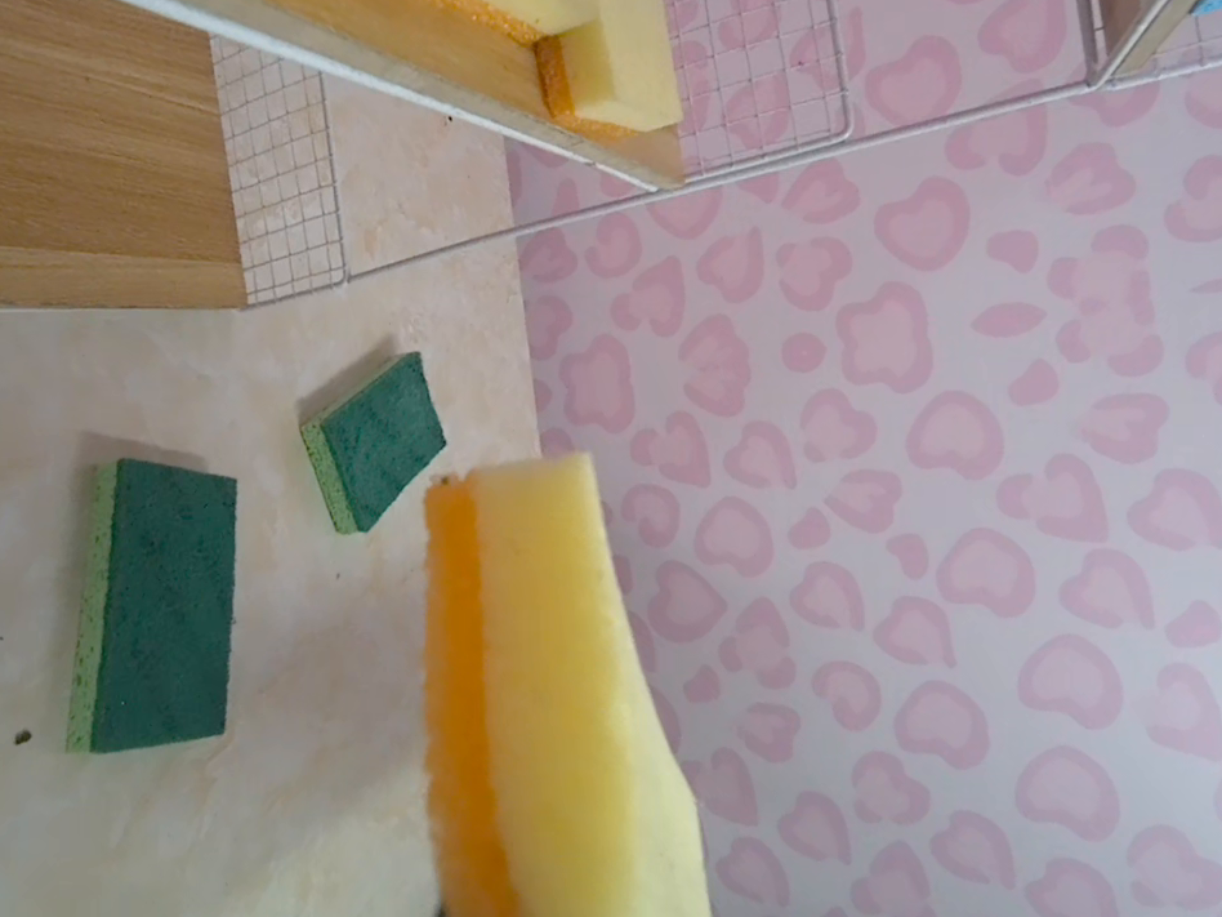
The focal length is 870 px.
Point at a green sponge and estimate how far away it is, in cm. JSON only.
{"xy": [163, 513], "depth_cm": 39.5}
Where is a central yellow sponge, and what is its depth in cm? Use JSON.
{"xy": [558, 798], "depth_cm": 7.6}
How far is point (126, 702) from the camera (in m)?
0.367
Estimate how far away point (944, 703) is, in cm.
74.0
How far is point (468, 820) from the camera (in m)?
0.078
